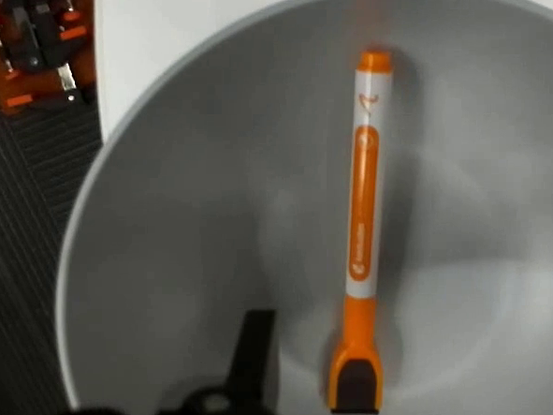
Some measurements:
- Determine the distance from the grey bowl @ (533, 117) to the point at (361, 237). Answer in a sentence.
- distance from the grey bowl @ (533, 117) to the point at (361, 237) is roughly 6.2 cm
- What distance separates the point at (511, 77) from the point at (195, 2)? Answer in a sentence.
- Taking depth into account, the point at (511, 77) and the point at (195, 2) are 9.8 cm apart.
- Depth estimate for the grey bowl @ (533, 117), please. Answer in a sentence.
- From the lens, the grey bowl @ (533, 117) is about 19.9 cm away.
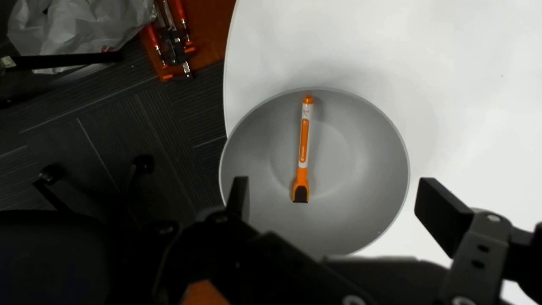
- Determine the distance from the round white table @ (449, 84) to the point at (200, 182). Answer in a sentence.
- distance from the round white table @ (449, 84) to the point at (200, 182) is roughly 98.9 cm
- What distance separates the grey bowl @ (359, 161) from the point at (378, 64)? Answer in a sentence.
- Taking depth into account, the grey bowl @ (359, 161) and the point at (378, 64) are 10.2 cm apart.
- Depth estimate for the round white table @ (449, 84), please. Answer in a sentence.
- From the lens, the round white table @ (449, 84) is about 30.8 cm away.
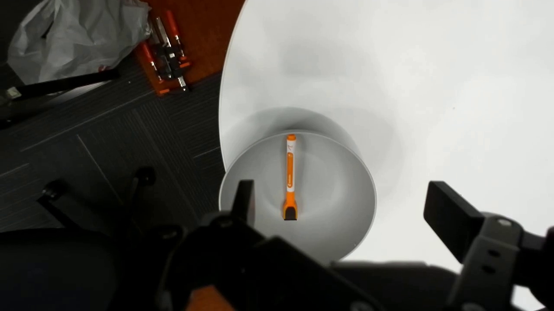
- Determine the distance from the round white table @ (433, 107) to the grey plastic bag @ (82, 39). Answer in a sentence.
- distance from the round white table @ (433, 107) to the grey plastic bag @ (82, 39) is roughly 85.0 cm
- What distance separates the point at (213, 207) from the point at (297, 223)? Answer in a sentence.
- Taking depth into account, the point at (213, 207) and the point at (297, 223) are 89.1 cm apart.
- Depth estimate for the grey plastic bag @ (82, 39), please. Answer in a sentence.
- From the lens, the grey plastic bag @ (82, 39) is about 81.2 cm away.
